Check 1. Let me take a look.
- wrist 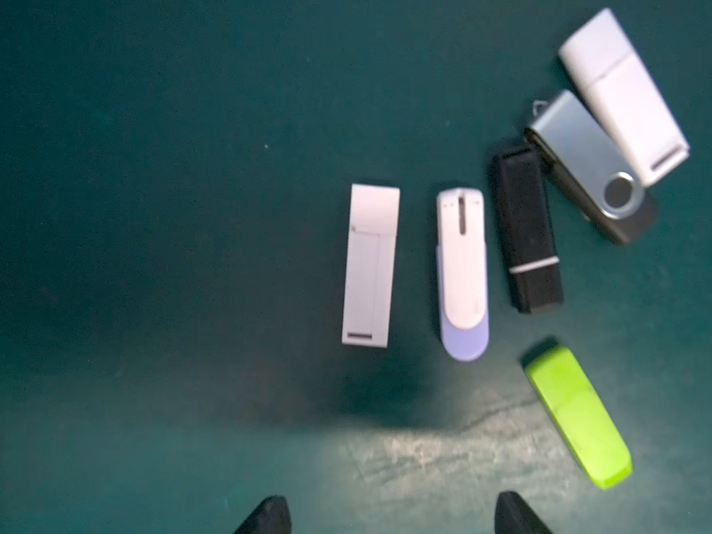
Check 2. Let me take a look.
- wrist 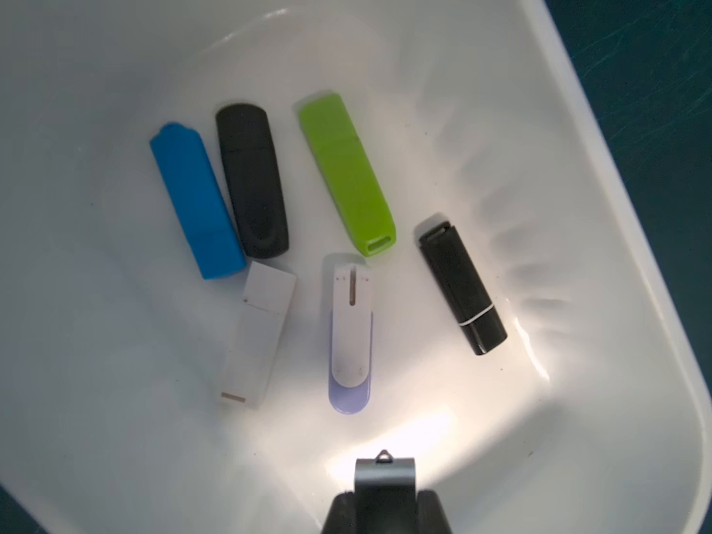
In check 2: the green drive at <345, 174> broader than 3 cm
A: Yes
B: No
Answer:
B
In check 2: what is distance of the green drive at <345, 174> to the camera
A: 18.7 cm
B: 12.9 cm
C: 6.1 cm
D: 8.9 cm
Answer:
B
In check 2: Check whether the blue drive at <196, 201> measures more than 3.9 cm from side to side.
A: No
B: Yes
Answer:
A
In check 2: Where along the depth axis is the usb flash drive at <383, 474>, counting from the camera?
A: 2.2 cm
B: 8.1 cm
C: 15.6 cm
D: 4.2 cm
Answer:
B
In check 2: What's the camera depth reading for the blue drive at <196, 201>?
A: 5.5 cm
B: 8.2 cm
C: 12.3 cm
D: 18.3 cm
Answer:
C
